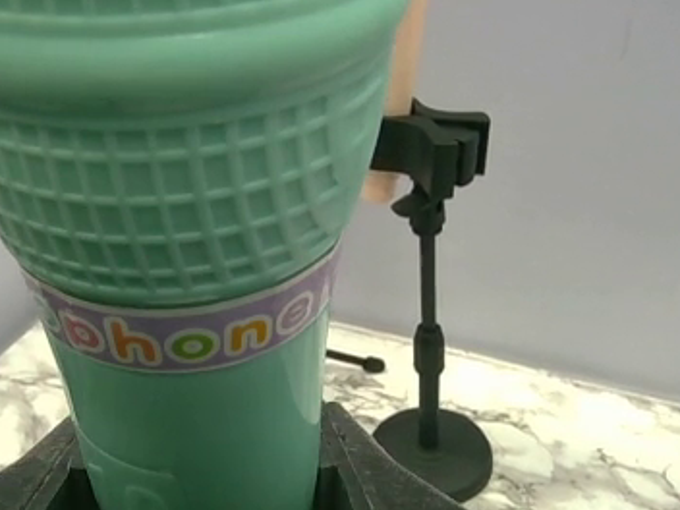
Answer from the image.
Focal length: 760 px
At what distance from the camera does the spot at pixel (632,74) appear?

roughly 0.613 m

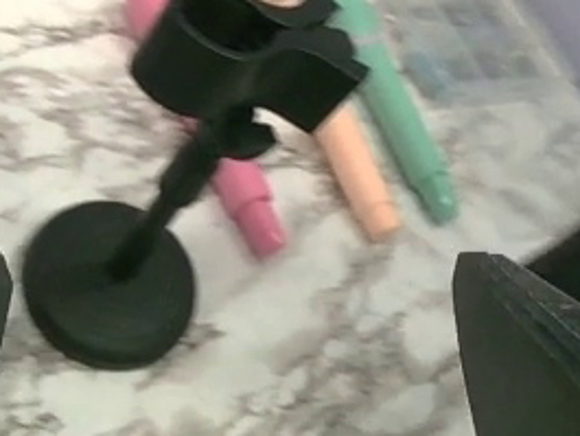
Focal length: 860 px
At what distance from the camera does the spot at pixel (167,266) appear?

roughly 0.537 m

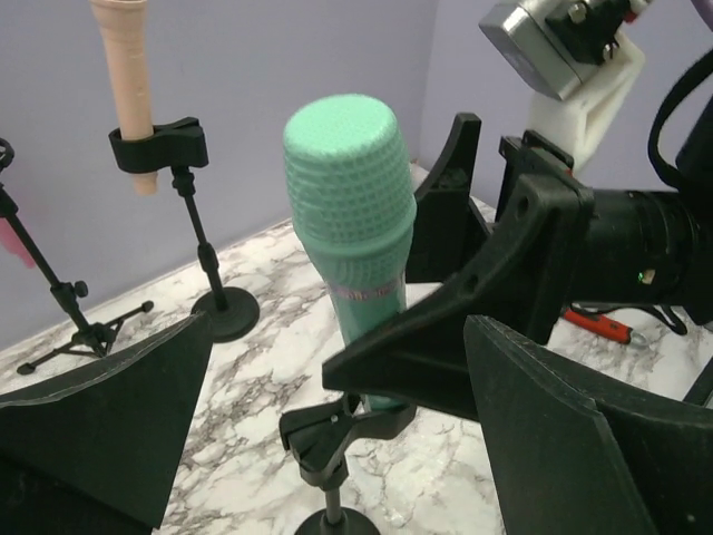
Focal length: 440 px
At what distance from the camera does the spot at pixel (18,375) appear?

roughly 0.626 m

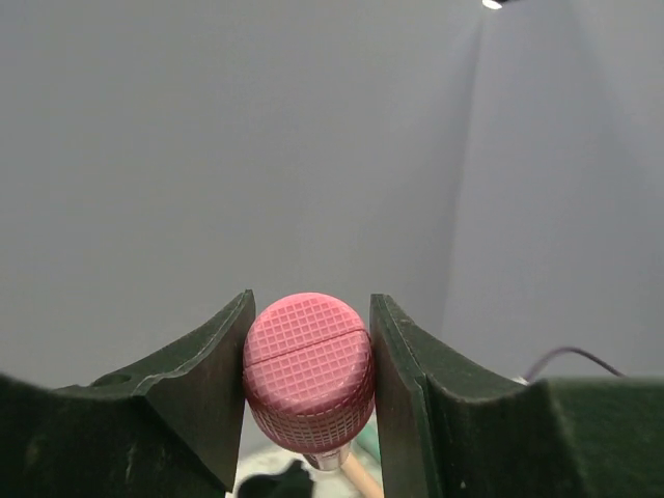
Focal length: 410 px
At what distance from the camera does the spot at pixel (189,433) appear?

roughly 0.074 m

